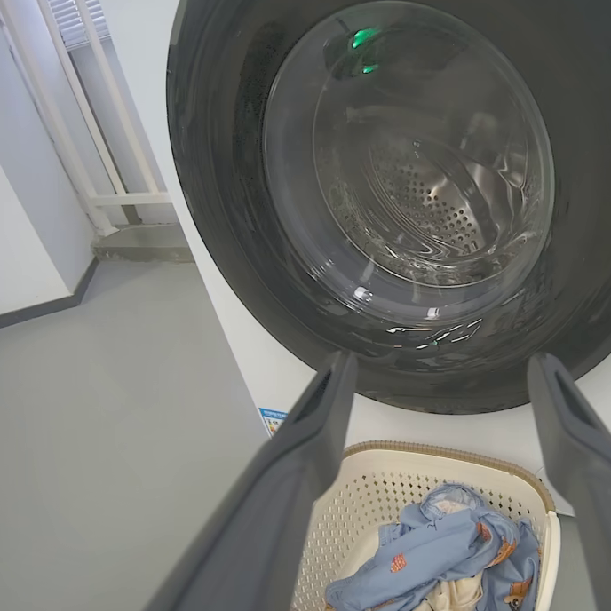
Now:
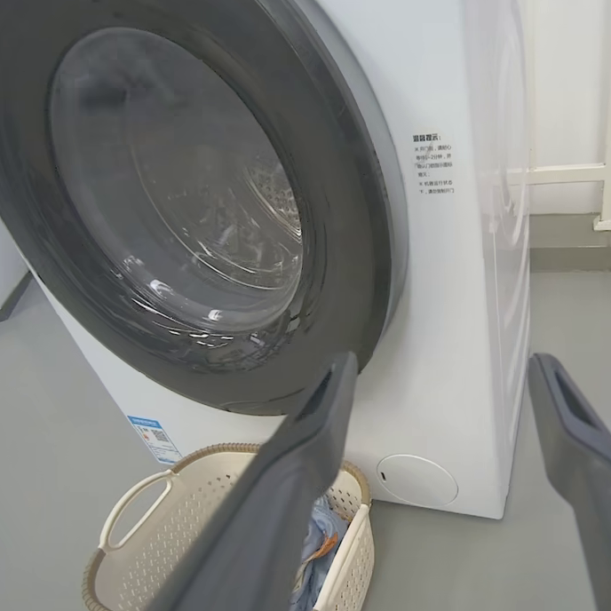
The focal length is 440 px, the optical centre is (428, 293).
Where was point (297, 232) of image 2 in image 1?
[510, 225]
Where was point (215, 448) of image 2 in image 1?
[367, 444]
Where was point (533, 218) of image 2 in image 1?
out of view
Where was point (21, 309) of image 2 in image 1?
[91, 296]
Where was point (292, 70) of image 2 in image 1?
out of view
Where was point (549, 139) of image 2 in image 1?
out of view
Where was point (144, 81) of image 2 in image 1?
[375, 62]
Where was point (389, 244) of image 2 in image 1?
out of view
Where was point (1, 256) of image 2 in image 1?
[73, 242]
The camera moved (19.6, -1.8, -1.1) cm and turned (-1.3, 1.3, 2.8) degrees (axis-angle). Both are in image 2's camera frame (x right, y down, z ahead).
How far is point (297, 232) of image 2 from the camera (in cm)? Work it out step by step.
In image 1: (510, 225)
Lens distortion: small
Without the rotation = (510, 225) rotated by (1.3, -1.3, -2.8) degrees = (496, 211)
Parallax in x = 496 - 297 = 199 px
Pixels from centre = 496 - 428 = 68 px
Depth = (focal length × move right - pixels from centre × move ahead) / parallax = (440 × 19.6 - 68 × (-1.1)) / 199 = (8624 - (-74.8)) / 199 = 8698.8 / 199 = 43.7 cm
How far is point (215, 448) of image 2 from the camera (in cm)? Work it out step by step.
In image 1: (367, 444)
Lens distortion: small
Without the rotation = (367, 444) rotated by (1.3, -1.3, -2.8) degrees = (364, 436)
Parallax in x = 364 - 215 = 149 px
Pixels from centre = 364 - 428 = -64 px
Depth = (focal length × move right - pixels from centre × move ahead) / parallax = (440 × 19.6 - (-64) × (-1.1)) / 149 = (8624 - 70.4) / 149 = 8553.6 / 149 = 57.4 cm
